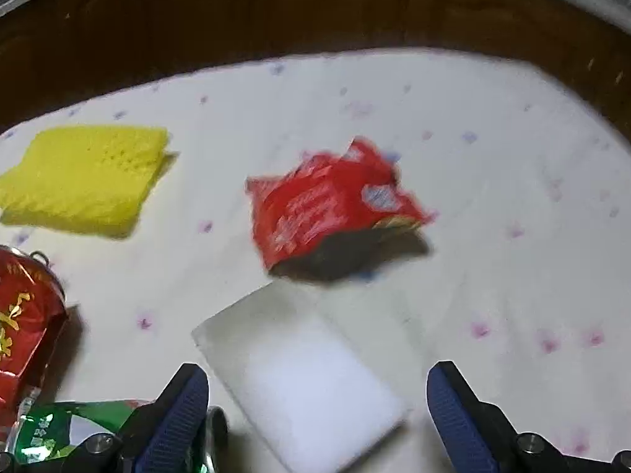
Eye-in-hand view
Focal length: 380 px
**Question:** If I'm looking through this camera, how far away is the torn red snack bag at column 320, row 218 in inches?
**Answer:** roughly 7.0 inches

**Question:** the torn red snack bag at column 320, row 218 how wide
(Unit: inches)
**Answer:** roughly 3.2 inches

